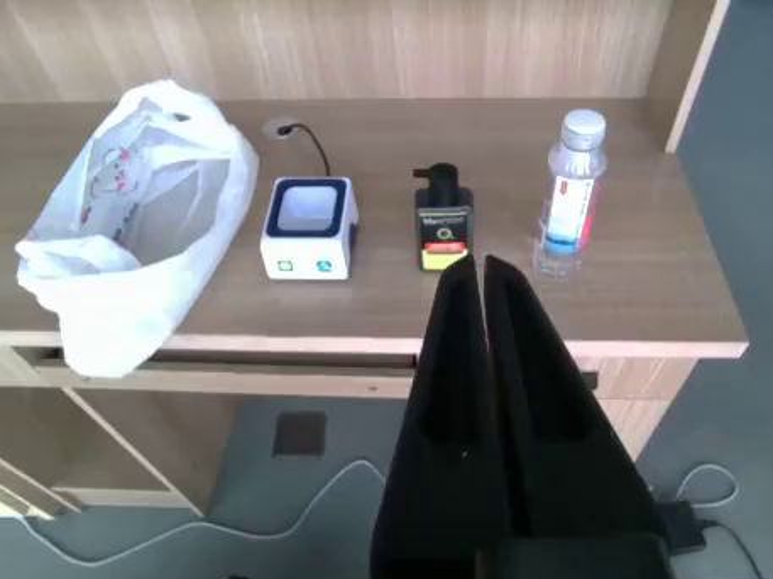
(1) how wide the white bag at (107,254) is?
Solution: 32.8 cm wide.
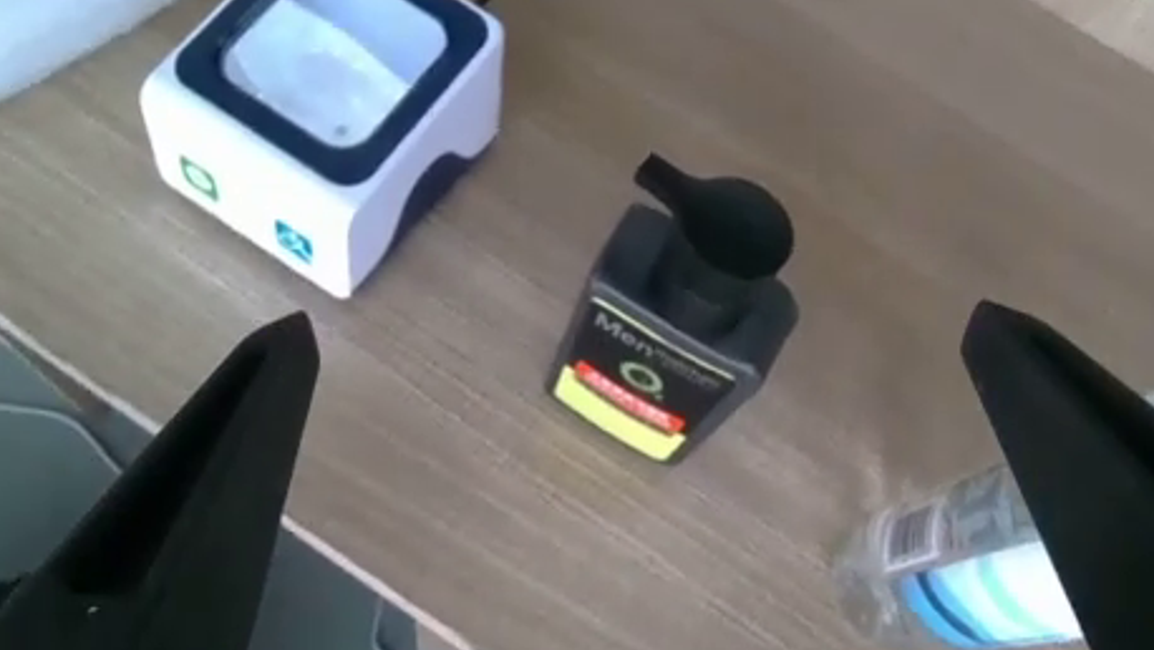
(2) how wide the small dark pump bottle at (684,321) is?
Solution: 6.2 cm wide.
